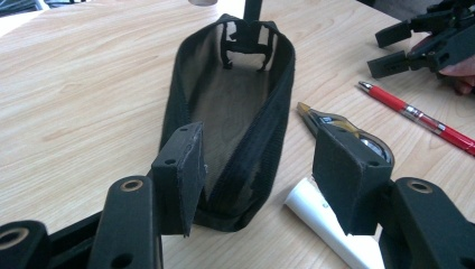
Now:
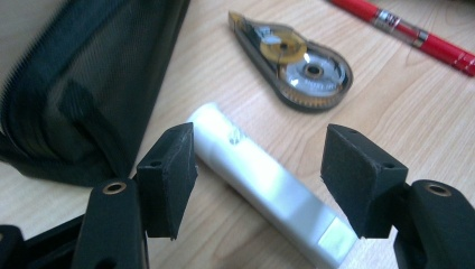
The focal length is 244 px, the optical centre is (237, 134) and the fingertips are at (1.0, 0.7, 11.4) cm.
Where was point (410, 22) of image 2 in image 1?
[430, 115]
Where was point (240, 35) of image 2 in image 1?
[307, 120]
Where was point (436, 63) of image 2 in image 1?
[452, 147]
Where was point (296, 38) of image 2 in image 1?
[350, 126]
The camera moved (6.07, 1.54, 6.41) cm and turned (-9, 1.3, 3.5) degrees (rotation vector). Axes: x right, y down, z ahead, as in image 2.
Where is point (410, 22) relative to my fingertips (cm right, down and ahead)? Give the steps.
Same point in image 1: (430, 115)
Lens distortion: small
With the camera's turn undone = (430, 115) rotated by (9, -1.3, -3.5) degrees = (424, 64)
Parallax in y = 64 - 22 = 42 px
Pixels from centre = 64 - 134 = -70 px
Depth = (focal length * move down - pixels from centre * move ahead) / parallax = (244 * 1.54 - (-70) * 6.41) / 42 = (375.76 - (-448.7)) / 42 = 824.46 / 42 = 19.6 cm
Right of the camera ≈ 14.1 cm
Down from the camera ≈ -9.1 cm
From the fingertips = (right, down, depth) - fingertips = (14.1, -9.1, 19.6) - (1.0, 0.7, 11.4) = (13.1, -9.8, 8.2) cm
Between the fingers? no
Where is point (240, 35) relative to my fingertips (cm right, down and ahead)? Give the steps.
Same point in image 1: (307, 120)
Lens distortion: small
With the camera's turn undone = (307, 120) rotated by (9, -1.3, -3.5) degrees = (300, 77)
Parallax in x = 300 - 240 = 60 px
Pixels from centre = 300 - 237 = 63 px
Depth = (focal length * move right - pixels from centre * move ahead) / parallax = (244 * 6.07 - 63 * 6.41) / 60 = (1481.08 - 403.83) / 60 = 1077.25 / 60 = 18.0 cm
Right of the camera = (x - centre x) * depth / focal length = (240 - 237) * 18.0 / 244 = 0.2 cm
Down from the camera = (y - centre y) * depth / focal length = (35 - 134) * 18.0 / 244 = -7.3 cm
From the fingertips = (right, down, depth) - fingertips = (0.2, -7.3, 18.0) - (1.0, 0.7, 11.4) = (-0.8, -8.0, 6.6) cm
Between the fingers? no
